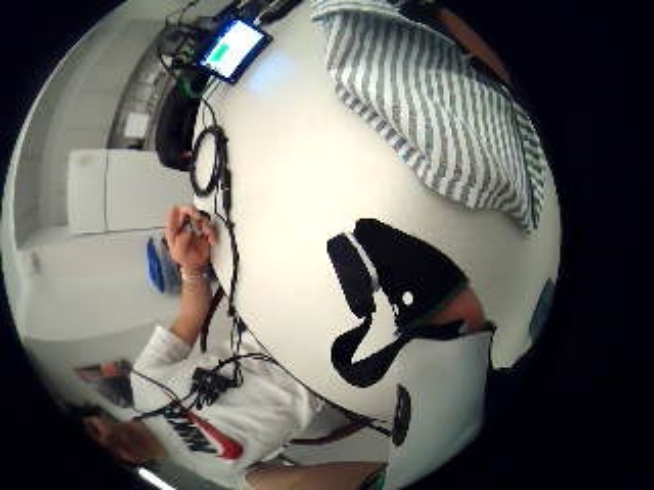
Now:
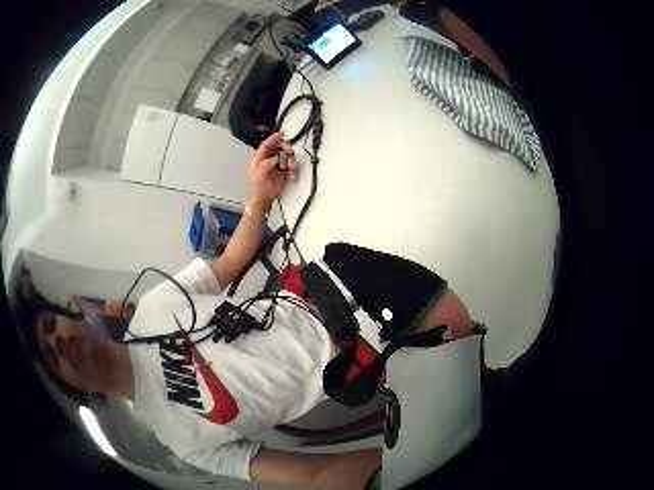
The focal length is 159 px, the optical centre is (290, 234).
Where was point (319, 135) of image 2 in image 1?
[229, 190]
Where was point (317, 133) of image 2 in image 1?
[226, 188]
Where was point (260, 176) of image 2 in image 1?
[181, 244]
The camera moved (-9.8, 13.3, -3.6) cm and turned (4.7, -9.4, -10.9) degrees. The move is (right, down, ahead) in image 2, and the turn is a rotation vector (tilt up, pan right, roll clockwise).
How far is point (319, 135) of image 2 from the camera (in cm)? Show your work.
In image 1: (229, 190)
Lens distortion: too large to triangulate
Estimated depth: about 28.0 cm
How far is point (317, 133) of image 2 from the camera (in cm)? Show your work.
In image 1: (226, 188)
Lens distortion: too large to triangulate
Estimated depth: about 27.8 cm
